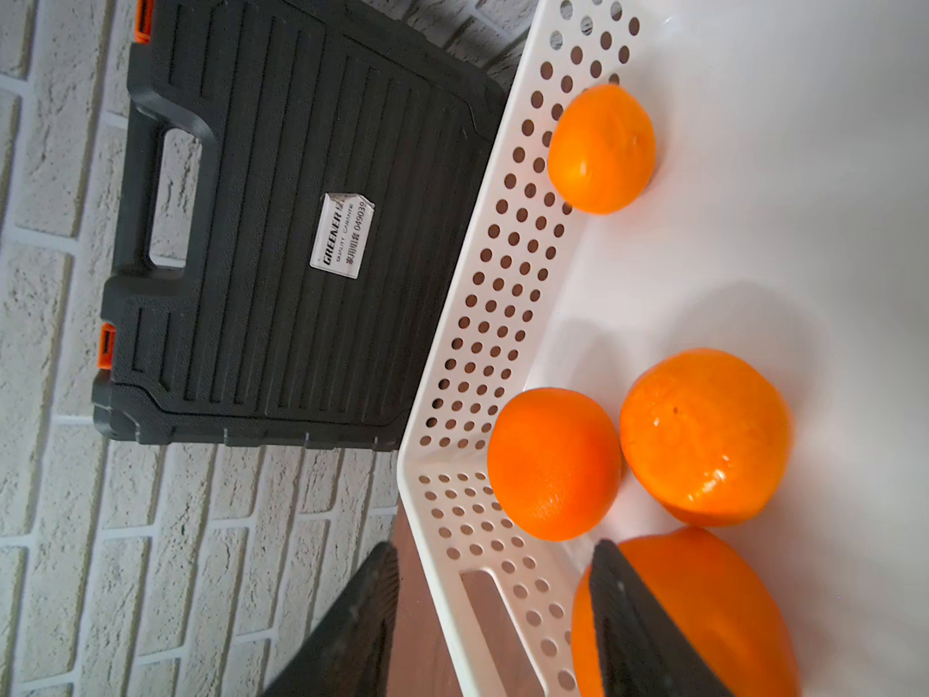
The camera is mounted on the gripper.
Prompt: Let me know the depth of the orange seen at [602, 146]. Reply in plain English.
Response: The camera is 18.5 centimeters from the orange seen at [602, 146].

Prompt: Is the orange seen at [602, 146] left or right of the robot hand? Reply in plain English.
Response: Easy: right.

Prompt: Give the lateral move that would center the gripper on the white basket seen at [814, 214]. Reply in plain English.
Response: Estimate: 12.1 centimeters right.

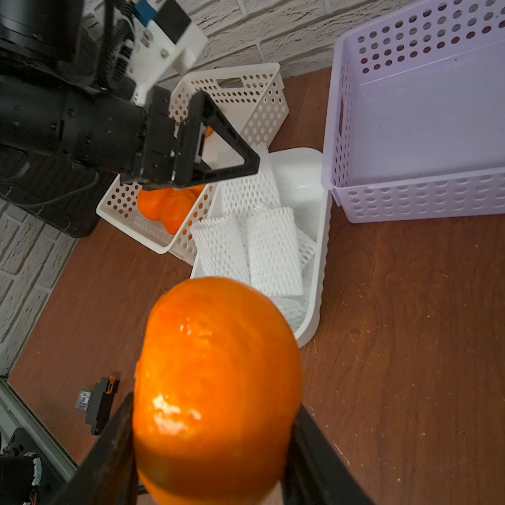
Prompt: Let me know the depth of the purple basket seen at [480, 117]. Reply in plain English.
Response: The camera is 32.8 centimeters from the purple basket.

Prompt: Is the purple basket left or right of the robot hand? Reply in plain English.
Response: Easy: right.

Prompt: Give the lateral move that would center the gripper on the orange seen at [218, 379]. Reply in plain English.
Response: Estimate: 0.1 centimeters right.

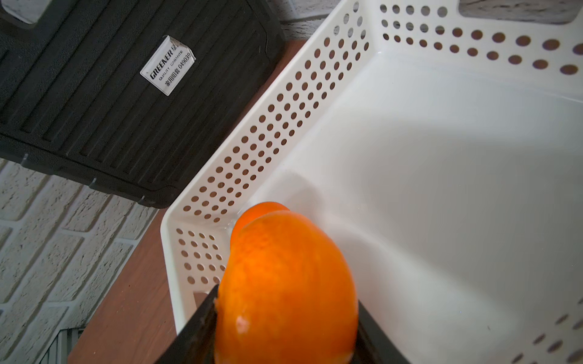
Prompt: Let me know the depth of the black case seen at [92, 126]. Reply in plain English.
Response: The camera is 25.3 centimeters from the black case seen at [92, 126].

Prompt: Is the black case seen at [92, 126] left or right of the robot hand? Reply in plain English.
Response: Easy: left.

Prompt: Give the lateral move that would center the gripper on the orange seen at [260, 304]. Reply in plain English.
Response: Estimate: 0.7 centimeters left.

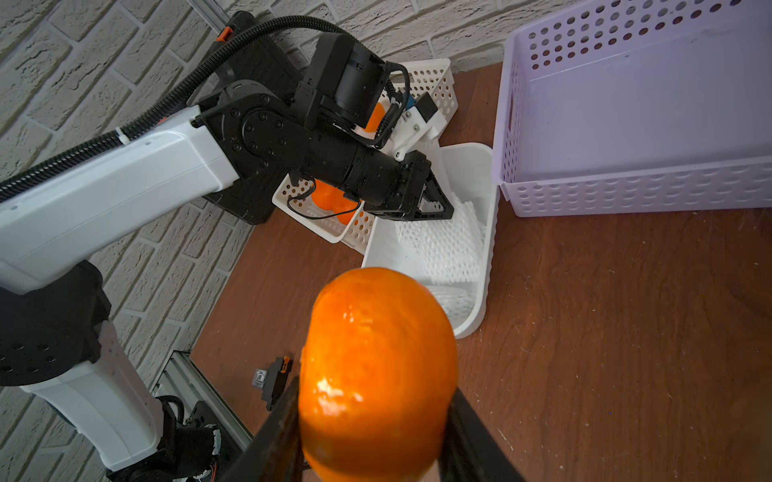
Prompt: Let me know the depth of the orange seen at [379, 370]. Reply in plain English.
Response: The camera is 6.6 centimeters from the orange seen at [379, 370].

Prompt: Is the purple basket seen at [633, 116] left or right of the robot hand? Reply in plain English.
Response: Easy: right.

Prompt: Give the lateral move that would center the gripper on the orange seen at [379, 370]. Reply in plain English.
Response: Estimate: 0.1 centimeters right.

